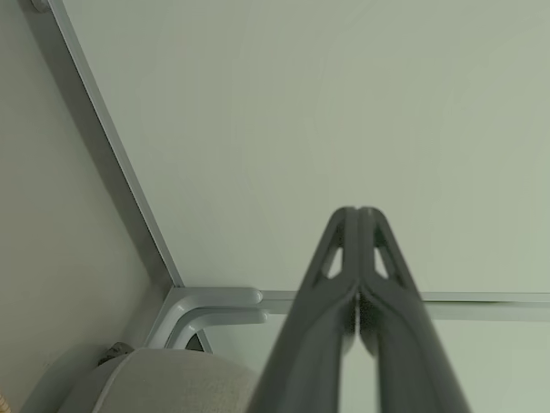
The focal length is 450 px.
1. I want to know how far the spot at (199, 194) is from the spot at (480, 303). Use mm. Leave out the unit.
580
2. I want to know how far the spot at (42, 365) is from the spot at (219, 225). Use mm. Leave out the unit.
351
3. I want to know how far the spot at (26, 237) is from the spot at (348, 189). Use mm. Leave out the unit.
498
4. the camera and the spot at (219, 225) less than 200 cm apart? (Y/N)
Y
